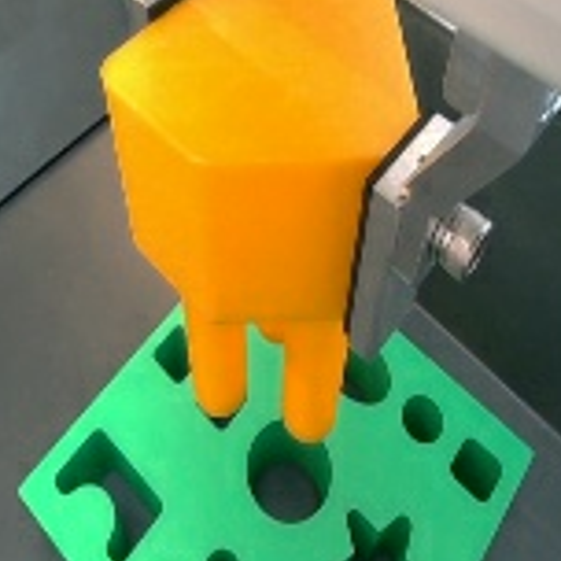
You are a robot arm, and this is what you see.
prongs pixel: (311, 381)
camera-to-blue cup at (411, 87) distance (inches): No blue cup in this image
